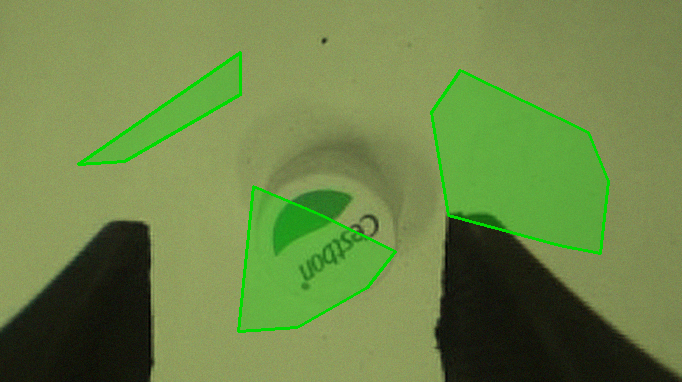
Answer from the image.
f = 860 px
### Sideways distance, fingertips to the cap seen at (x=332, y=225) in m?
right 0.008

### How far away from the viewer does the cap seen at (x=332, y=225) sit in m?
0.180

